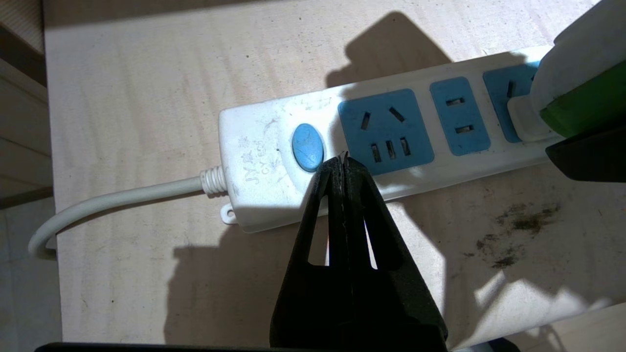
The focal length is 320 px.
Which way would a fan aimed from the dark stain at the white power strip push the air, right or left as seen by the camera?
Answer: Left.
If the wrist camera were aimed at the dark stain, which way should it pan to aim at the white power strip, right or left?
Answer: Left.
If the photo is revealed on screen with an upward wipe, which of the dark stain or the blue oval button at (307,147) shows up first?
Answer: The dark stain.
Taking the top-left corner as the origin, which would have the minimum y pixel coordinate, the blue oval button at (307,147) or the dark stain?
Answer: The blue oval button.
